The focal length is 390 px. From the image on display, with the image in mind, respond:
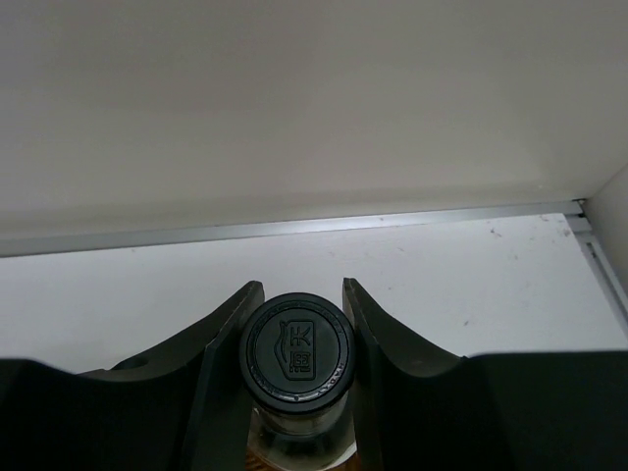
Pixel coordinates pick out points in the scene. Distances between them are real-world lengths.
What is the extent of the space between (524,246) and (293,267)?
314 mm

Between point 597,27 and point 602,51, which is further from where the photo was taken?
point 602,51

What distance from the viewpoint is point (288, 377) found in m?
0.095

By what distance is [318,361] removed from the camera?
0.319ft

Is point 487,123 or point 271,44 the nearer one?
point 271,44

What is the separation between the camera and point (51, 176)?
15.94 inches

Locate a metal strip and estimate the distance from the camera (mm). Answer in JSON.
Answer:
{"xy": [295, 229], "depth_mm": 516}

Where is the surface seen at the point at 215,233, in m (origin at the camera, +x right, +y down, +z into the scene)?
(-0.132, -0.008, 0.509)

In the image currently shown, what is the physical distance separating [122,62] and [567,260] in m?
0.561

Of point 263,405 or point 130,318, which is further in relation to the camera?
point 130,318

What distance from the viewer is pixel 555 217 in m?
0.553

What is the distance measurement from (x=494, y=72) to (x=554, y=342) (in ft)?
1.049

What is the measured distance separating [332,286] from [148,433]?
42.3 cm

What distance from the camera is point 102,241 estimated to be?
495mm

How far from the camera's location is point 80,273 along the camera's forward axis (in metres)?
0.468

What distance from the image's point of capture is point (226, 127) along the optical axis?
0.371 m

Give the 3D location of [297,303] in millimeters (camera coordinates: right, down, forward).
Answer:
(-5, 18, 107)

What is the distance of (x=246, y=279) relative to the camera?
0.473 metres
